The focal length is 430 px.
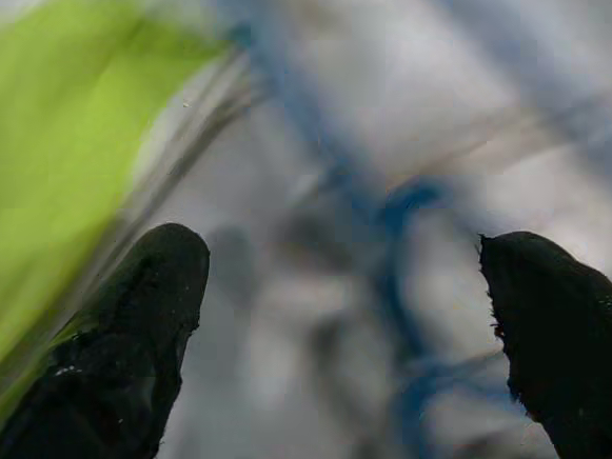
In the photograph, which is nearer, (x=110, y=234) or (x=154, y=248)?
(x=154, y=248)

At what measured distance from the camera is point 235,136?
0.515ft

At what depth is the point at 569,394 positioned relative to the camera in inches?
2.83

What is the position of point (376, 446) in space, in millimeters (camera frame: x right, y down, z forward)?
(21, 66, 128)

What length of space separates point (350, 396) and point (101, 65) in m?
0.135

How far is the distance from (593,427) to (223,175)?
0.125 metres

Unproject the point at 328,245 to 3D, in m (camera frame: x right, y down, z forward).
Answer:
(0.008, 0.006, 0.149)

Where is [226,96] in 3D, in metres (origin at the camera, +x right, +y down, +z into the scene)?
(-0.030, -0.050, 0.158)

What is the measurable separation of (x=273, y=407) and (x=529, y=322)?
0.077 m

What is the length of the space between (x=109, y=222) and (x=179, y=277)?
0.061 metres

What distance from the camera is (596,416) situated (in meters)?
0.066

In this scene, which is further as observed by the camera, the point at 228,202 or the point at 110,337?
the point at 228,202

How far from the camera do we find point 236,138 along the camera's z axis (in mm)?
157

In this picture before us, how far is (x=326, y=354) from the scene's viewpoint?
0.136m

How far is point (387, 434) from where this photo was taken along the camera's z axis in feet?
0.426

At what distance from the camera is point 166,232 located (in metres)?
0.091

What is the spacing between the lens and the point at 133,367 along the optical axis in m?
0.064

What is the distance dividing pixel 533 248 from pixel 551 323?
16mm

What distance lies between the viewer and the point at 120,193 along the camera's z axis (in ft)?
0.441

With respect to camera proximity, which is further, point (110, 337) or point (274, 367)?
point (274, 367)

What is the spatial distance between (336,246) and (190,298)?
7.1cm
